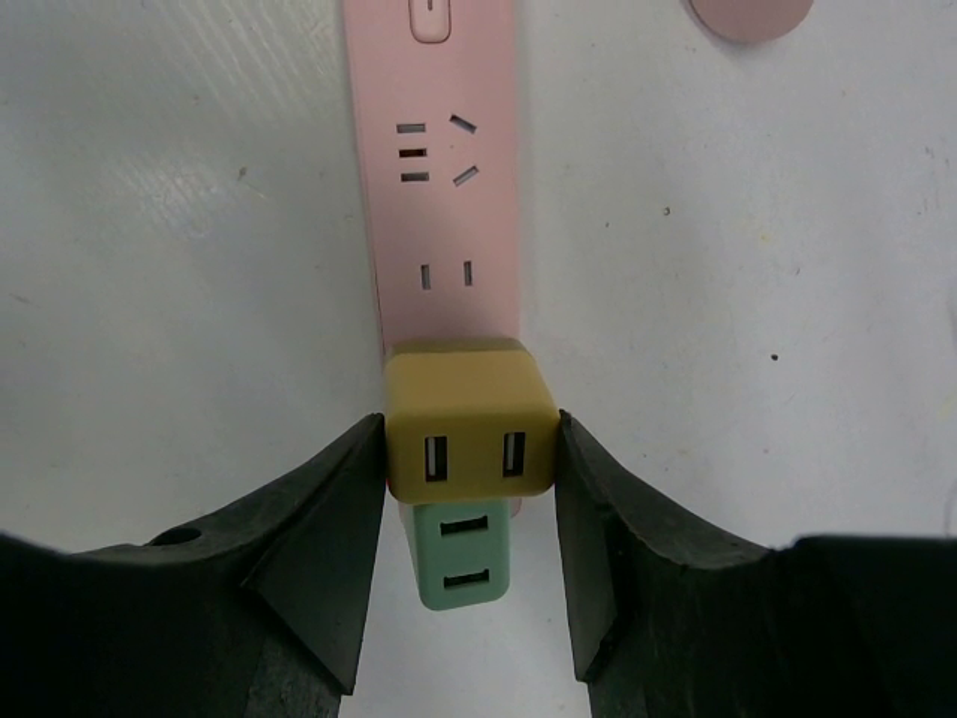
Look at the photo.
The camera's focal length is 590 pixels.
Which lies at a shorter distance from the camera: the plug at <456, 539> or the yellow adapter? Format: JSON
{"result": "yellow adapter"}
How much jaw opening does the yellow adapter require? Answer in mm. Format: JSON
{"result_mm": 39}
